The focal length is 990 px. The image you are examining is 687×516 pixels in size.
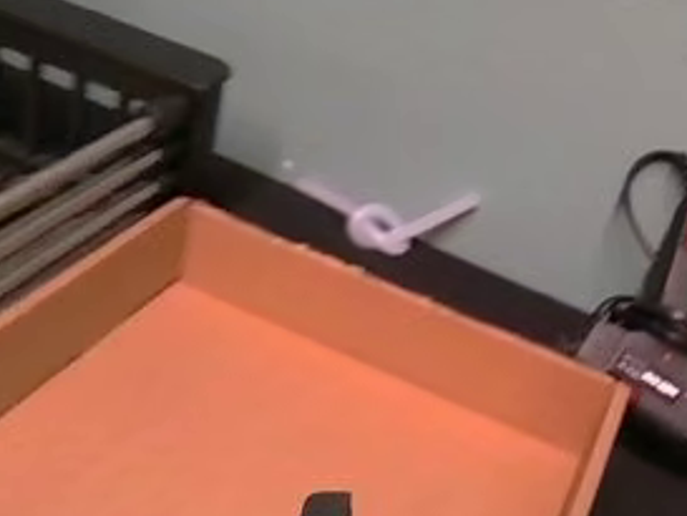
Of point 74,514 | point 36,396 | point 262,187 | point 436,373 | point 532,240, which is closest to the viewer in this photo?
point 74,514

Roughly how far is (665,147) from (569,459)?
0.143 m

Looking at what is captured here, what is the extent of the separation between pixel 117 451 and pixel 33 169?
169 millimetres

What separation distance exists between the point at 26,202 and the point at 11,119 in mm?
161

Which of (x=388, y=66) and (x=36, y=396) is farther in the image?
(x=388, y=66)

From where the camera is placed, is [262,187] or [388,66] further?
[262,187]

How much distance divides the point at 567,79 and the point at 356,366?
0.514 feet

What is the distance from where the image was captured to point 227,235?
0.426 m

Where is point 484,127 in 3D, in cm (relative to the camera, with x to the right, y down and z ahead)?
(6.7, -6.2, 46.5)

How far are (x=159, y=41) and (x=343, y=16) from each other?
0.292 feet

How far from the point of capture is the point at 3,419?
14.37 inches

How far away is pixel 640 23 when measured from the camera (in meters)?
0.404

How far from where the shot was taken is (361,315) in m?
0.411

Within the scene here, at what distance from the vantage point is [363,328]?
41.3cm

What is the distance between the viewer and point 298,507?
1.143 ft

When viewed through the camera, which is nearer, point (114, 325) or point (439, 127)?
point (114, 325)

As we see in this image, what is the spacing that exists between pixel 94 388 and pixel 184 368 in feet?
0.112

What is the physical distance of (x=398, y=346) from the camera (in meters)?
0.409

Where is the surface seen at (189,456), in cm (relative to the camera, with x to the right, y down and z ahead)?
(-5.2, 6.9, 36.3)

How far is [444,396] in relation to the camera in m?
0.408

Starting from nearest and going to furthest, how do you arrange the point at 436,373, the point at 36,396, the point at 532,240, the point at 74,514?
1. the point at 74,514
2. the point at 36,396
3. the point at 436,373
4. the point at 532,240

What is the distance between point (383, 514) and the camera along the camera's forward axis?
35.1 cm

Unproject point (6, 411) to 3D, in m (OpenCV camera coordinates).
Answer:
(-0.114, 0.053, 0.367)
